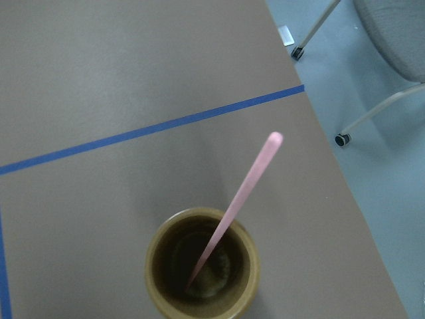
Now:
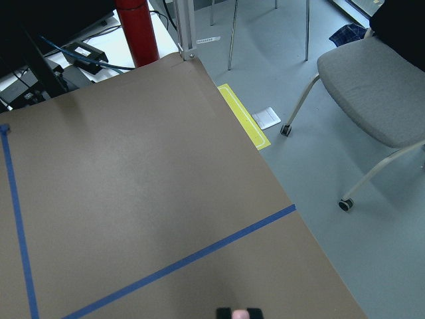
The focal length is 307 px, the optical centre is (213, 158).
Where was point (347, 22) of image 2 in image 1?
out of view
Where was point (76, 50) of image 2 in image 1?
out of view
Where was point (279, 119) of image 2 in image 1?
[292, 41]
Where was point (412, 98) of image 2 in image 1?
out of view
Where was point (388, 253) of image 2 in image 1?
[372, 193]
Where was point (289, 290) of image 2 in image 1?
[279, 170]
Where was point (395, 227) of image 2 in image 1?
[386, 170]
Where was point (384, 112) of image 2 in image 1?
[410, 40]
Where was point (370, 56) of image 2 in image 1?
out of view
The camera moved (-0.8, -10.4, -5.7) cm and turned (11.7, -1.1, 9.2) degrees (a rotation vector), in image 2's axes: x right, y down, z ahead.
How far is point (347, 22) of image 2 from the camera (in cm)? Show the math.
Match in image 1: out of view, so can't triangulate
Depth by eye ≈ 195.4 cm
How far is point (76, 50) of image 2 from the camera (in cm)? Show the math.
Match in image 1: out of view, so can't triangulate
Depth by eye ≈ 76.4 cm
